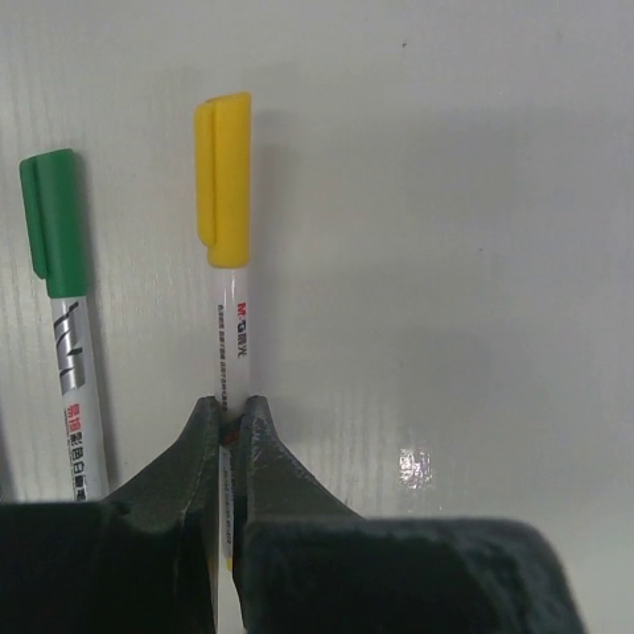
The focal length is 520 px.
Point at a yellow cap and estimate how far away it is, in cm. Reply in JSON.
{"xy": [223, 118], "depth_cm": 11.6}
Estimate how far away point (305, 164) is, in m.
0.153
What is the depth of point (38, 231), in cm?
14.0
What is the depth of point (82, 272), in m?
0.146
